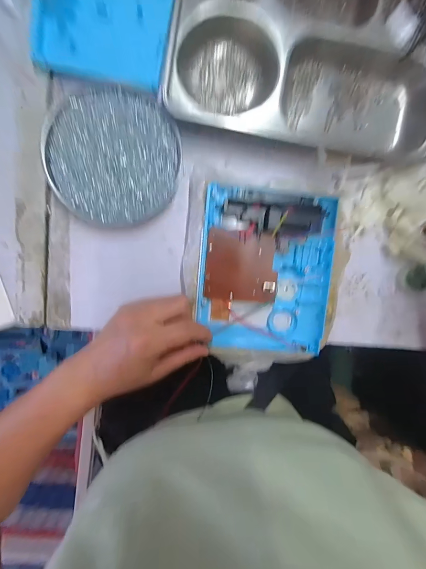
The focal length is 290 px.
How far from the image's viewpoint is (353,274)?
34.6 cm

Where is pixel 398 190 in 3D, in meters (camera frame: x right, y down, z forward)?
(0.202, -0.103, 0.317)

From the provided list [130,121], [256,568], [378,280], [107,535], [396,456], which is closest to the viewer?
[256,568]

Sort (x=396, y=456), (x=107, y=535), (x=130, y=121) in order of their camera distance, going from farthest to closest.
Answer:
(x=396, y=456) > (x=130, y=121) > (x=107, y=535)

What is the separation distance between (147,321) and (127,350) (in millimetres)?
30

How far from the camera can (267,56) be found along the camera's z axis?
29.0 centimetres

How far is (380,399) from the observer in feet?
3.110

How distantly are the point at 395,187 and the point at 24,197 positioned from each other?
400 millimetres

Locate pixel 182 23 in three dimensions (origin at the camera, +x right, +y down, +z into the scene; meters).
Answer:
(-0.028, -0.246, 0.276)

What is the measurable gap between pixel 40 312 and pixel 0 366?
2.545ft

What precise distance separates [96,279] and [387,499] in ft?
1.046

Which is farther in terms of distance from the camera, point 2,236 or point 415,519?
point 2,236

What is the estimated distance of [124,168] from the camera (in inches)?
12.19

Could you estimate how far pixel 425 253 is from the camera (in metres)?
0.337

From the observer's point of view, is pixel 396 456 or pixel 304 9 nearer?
pixel 304 9

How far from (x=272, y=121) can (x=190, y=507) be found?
35.1 centimetres

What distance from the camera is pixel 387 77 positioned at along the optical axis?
32.1 centimetres

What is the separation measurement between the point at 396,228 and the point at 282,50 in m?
0.221

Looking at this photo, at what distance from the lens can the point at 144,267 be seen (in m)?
0.326

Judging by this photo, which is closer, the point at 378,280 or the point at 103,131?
the point at 103,131

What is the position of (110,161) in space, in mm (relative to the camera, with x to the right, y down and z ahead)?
(-108, -130, 307)

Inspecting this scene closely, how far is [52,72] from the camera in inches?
11.83

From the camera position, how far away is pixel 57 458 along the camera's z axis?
841mm
